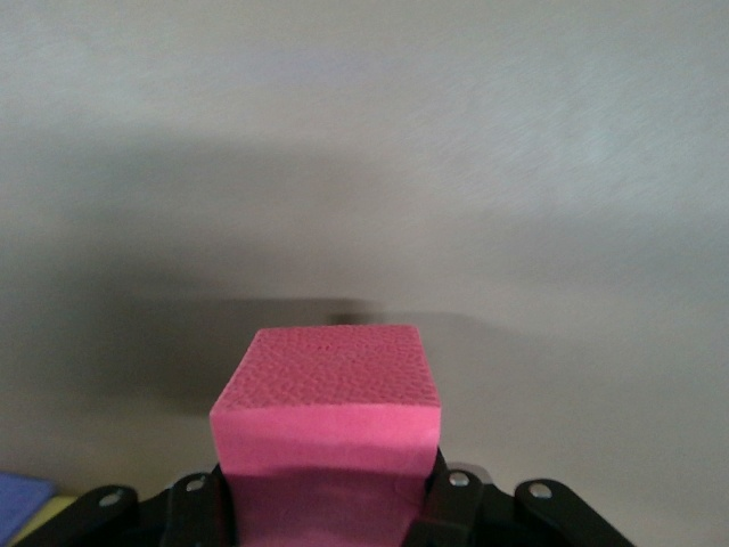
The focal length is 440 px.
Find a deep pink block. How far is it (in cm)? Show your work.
Location: (325, 418)
Edge pixels: (215, 439), (439, 434)
Apparent span = √((439 − 215)² + (439 − 434)²) = 224 px
Actual span ≈ 5.6 cm
Distance from the camera = focal length × actual span / apparent span = 440 × 5.6 / 224 = 11.0 cm
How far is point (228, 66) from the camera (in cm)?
18.3
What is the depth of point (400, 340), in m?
0.148
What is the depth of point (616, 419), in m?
0.222
